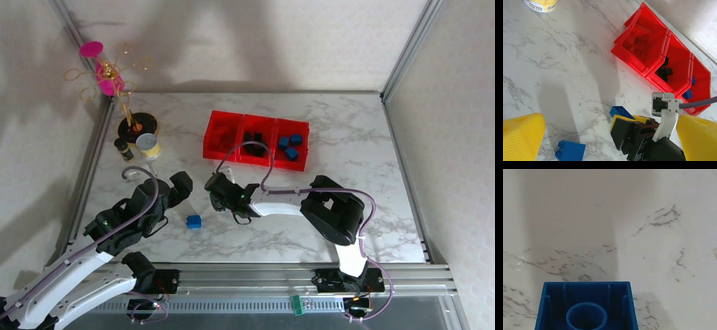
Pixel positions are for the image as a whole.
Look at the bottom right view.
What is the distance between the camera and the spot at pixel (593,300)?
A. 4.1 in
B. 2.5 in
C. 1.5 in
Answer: A. 4.1 in
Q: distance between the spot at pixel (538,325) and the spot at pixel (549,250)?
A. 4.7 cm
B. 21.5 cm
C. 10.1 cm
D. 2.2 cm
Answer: A. 4.7 cm
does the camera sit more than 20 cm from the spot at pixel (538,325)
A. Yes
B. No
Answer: B. No
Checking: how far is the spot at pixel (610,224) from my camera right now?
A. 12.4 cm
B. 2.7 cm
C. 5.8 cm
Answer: A. 12.4 cm
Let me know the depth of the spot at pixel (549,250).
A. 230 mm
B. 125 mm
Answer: B. 125 mm
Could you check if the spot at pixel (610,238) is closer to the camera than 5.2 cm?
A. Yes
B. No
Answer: B. No
